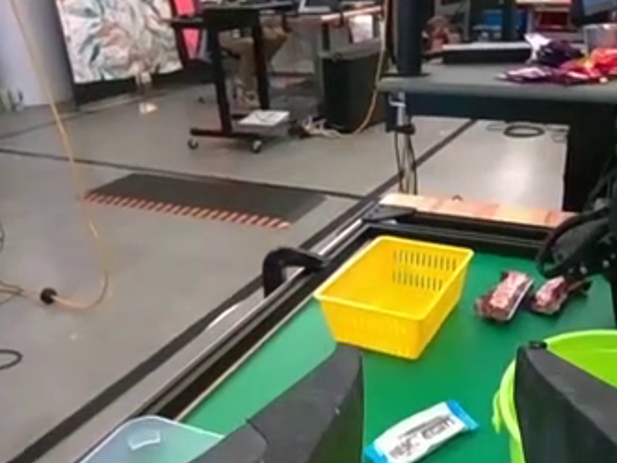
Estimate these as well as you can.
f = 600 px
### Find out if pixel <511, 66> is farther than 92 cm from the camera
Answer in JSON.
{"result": true}

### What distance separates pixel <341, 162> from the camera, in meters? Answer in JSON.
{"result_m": 4.080}

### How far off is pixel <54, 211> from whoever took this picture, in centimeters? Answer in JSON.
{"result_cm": 366.6}

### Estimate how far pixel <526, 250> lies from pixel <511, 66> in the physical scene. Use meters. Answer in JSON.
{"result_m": 0.584}

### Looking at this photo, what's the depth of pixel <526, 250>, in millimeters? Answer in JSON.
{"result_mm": 723}

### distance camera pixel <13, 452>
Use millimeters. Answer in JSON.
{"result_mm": 1792}

